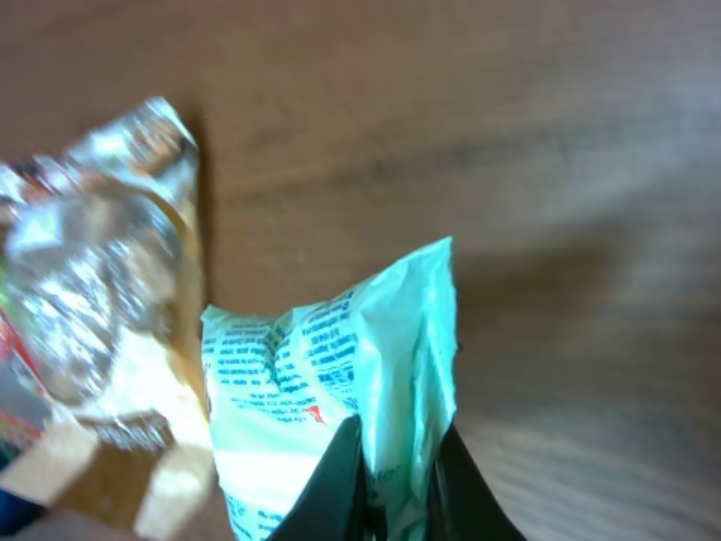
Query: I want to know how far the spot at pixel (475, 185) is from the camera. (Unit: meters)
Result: Its depth is about 0.185 meters.
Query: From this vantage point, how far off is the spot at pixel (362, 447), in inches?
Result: Looks like 3.2 inches.
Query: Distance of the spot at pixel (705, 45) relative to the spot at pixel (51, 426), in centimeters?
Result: Looks like 39.3 centimeters.
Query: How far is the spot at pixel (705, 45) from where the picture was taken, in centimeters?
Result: Roughly 13.7 centimeters.
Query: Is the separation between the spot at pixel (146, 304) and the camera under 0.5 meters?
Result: yes
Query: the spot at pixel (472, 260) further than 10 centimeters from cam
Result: yes
